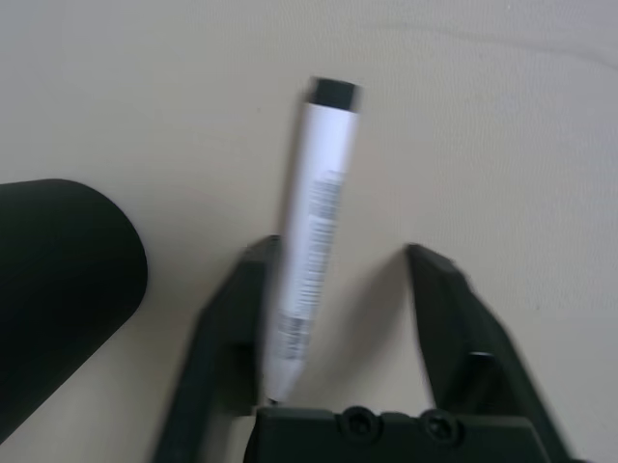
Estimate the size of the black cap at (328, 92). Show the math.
Physical size ≈ 1.1 cm
Edge pixels: (315, 90), (353, 97)
Apparent size = √((353 - 315)² + (97 - 90)²) = 39 px
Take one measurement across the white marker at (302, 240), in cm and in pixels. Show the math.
Physical size ≈ 1.6 cm
Edge pixels: (282, 237), (330, 245)
Apparent size = √((330 - 282)² + (245 - 237)²) = 49 px
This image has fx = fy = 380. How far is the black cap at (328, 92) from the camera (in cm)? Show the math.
Depth = focal length · physical size / apparent size = 380 · 1.1 / 39 = 10.7 cm
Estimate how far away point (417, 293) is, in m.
0.11
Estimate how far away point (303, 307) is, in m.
0.13
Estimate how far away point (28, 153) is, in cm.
13.8
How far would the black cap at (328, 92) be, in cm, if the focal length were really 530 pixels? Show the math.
Depth = focal length · physical size / apparent size = 530 · 1.1 / 39 = 14.9 cm
